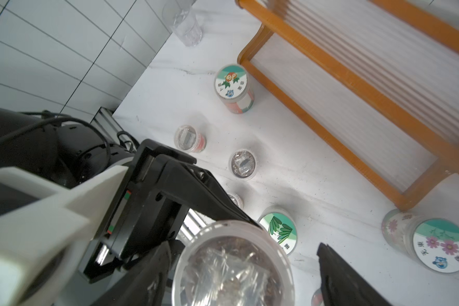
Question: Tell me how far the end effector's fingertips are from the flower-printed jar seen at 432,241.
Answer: 36.6 centimetres

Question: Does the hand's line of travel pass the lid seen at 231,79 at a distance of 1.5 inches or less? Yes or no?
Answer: no

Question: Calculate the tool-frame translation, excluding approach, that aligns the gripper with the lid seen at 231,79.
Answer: 2.9 centimetres left and 5.5 centimetres up

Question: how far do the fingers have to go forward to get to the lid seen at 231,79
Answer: 36.7 centimetres

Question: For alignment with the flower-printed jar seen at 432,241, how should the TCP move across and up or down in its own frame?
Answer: 30.5 centimetres right and 15.2 centimetres down

